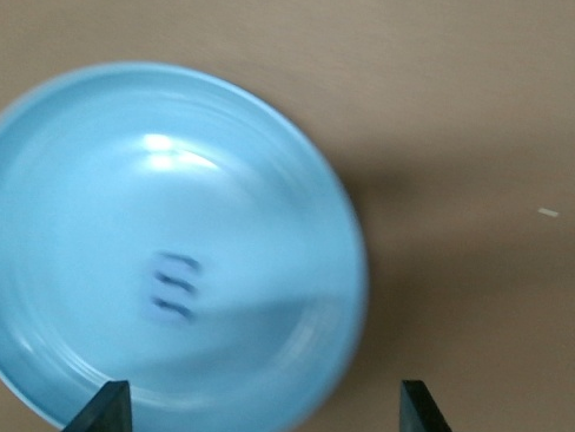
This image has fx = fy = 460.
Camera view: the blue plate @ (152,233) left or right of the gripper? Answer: Left
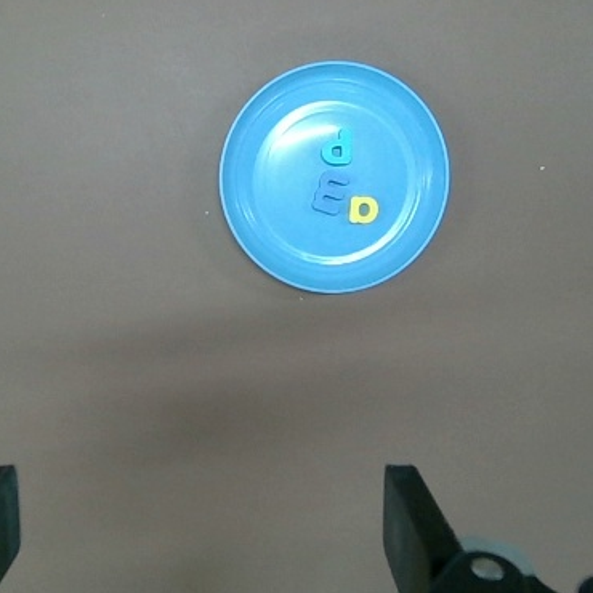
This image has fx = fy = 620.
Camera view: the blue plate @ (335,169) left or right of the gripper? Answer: Right
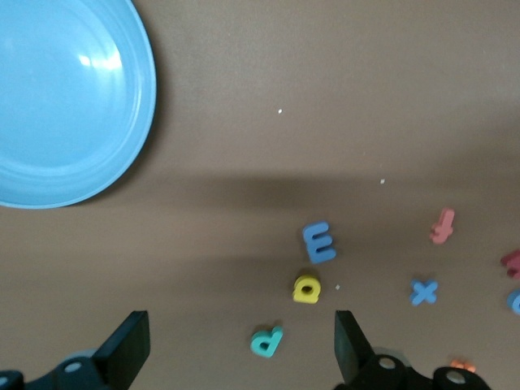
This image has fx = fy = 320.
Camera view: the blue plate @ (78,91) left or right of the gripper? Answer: Left
